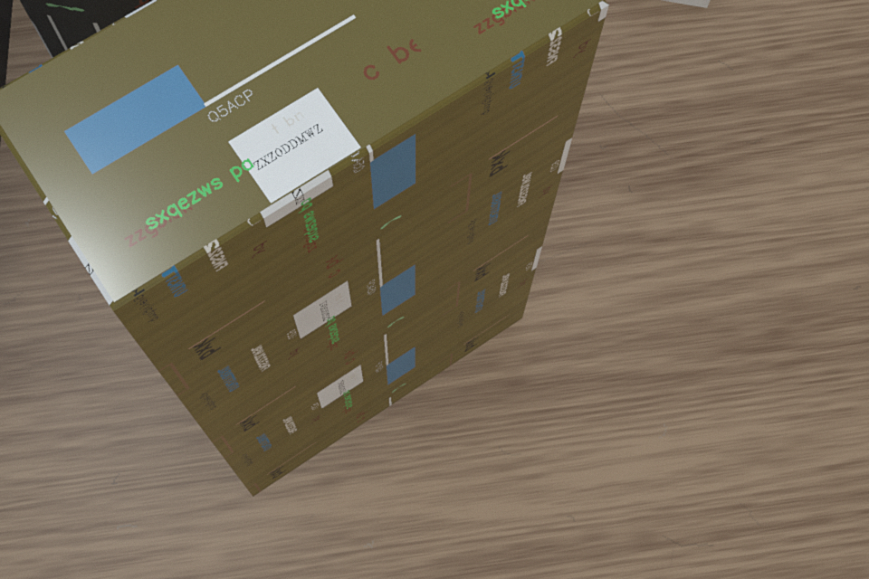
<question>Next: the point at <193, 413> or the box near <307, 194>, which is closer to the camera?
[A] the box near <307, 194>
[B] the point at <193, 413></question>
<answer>[A]</answer>
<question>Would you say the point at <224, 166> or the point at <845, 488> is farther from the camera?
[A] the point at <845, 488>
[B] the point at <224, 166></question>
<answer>[A]</answer>
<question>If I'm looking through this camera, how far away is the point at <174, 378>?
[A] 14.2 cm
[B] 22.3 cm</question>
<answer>[B]</answer>
